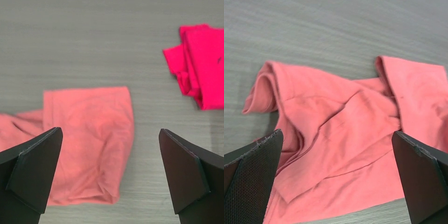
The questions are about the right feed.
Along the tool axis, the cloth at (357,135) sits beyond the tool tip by 0.063 m.
